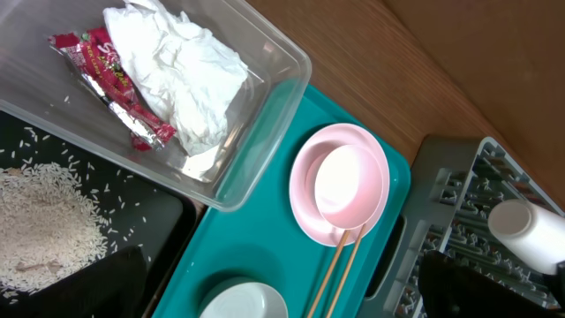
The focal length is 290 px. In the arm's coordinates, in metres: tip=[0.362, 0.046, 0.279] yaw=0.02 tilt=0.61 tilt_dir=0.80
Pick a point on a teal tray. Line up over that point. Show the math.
Teal tray: pixel (250, 242)
Going straight down, the gripper lands at: (188, 186)
Offset right in the picture: about 0.094 m
Offset up in the picture: about -0.092 m
Picture right, in the arm's axes = (cos(yaw), sin(yaw)) = (cos(0.02), sin(0.02)) = (1.000, 0.020)
Picture up, in the arm's axes = (-sin(yaw), cos(yaw)) = (-0.020, 1.000)
Move = offset right * picture right + offset up * picture up = 0.094 * (1.000, 0.020) + (-0.092) * (-0.020, 1.000) = (0.096, -0.090) m
Goal = tip + move = (0.362, 0.046) + (0.096, -0.090) = (0.458, -0.044) m
Distance to move = sqrt(0.096^2 + (-0.090)^2) = 0.132 m
Lined up before moving (within 0.02 m)? 0.132 >= 0.02, so no
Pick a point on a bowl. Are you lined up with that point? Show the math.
Bowl: pixel (240, 297)
Going straight down, the gripper lands at: (188, 186)
Offset right in the picture: about 0.078 m
Offset up in the picture: about -0.163 m
Picture right, in the arm's axes = (cos(yaw), sin(yaw)) = (cos(0.02), sin(0.02)) = (1.000, 0.020)
Picture up, in the arm's axes = (-sin(yaw), cos(yaw)) = (-0.020, 1.000)
Move = offset right * picture right + offset up * picture up = 0.078 * (1.000, 0.020) + (-0.163) * (-0.020, 1.000) = (0.081, -0.161) m
Goal = tip + move = (0.362, 0.046) + (0.081, -0.161) = (0.443, -0.115) m
Distance to move = sqrt(0.081^2 + (-0.161)^2) = 0.180 m
Lined up (within 0.02 m)? 0.180 >= 0.02, so no
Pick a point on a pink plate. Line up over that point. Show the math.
Pink plate: pixel (340, 135)
Going straight down, the gripper lands at: (188, 186)
Offset right in the picture: about 0.230 m
Offset up in the picture: about 0.059 m
Picture right, in the arm's axes = (cos(yaw), sin(yaw)) = (cos(0.02), sin(0.02)) = (1.000, 0.020)
Picture up, in the arm's axes = (-sin(yaw), cos(yaw)) = (-0.020, 1.000)
Move = offset right * picture right + offset up * picture up = 0.230 * (1.000, 0.020) + 0.059 * (-0.020, 1.000) = (0.229, 0.064) m
Goal = tip + move = (0.362, 0.046) + (0.229, 0.064) = (0.591, 0.110) m
Distance to move = sqrt(0.229^2 + 0.064^2) = 0.238 m
Lined up before moving (within 0.02 m)? 0.238 >= 0.02, so no
